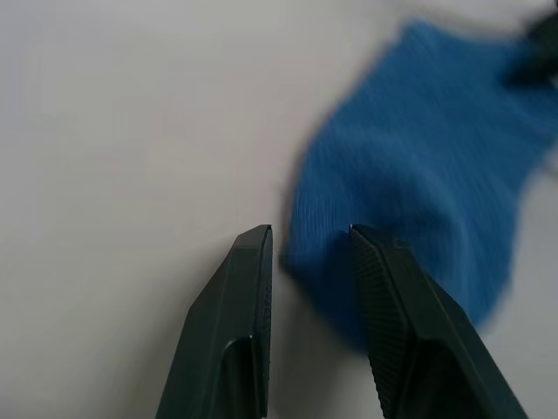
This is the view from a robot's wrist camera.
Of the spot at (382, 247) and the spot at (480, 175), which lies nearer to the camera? the spot at (382, 247)
